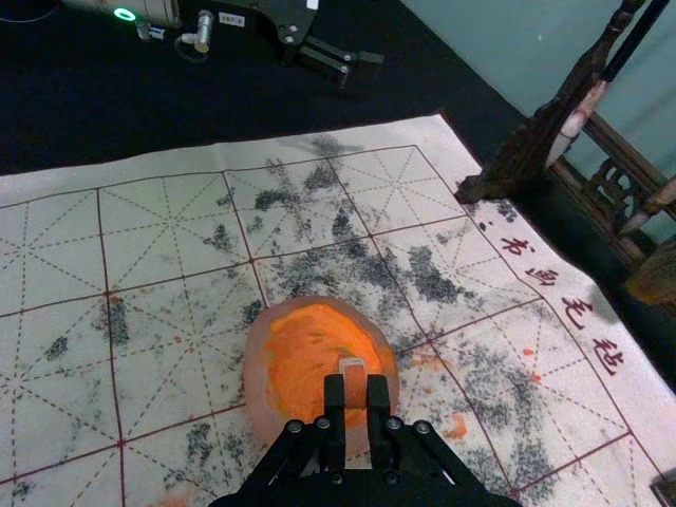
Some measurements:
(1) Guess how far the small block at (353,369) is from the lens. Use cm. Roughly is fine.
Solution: 16 cm
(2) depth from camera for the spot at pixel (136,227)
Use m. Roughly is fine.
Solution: 0.31 m
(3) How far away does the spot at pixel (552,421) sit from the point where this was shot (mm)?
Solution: 258 mm
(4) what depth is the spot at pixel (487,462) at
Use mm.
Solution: 239 mm
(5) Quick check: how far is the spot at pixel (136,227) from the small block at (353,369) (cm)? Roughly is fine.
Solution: 23 cm
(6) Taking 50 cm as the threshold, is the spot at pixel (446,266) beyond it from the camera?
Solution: No
